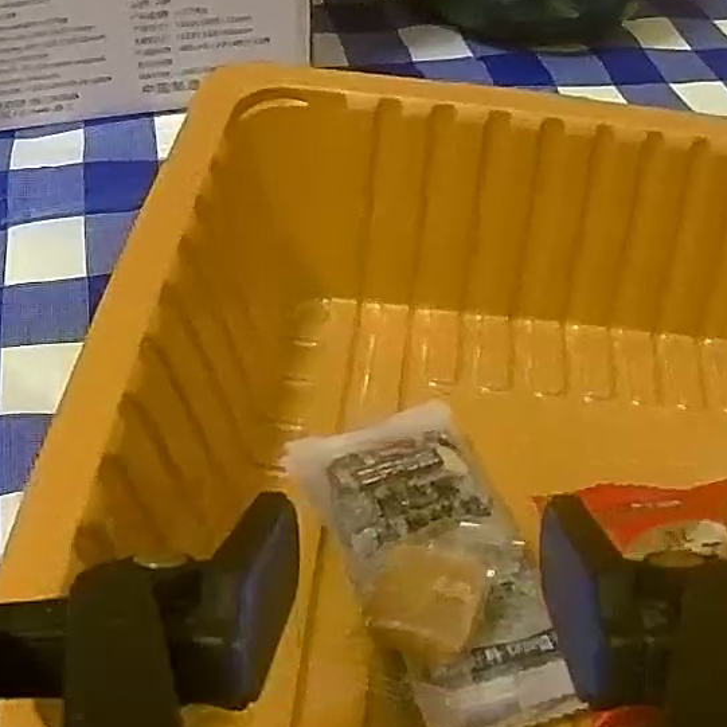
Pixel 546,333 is 0.0 centimetres above the table.
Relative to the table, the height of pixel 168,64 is 2.0 centimetres.
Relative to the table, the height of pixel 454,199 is 3.5 centimetres.
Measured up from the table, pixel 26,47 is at 3.2 centimetres.
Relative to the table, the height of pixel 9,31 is 4.0 centimetres.
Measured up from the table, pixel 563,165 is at 4.9 centimetres.
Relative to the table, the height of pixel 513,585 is 2.2 centimetres.
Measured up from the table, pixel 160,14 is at 4.1 centimetres.
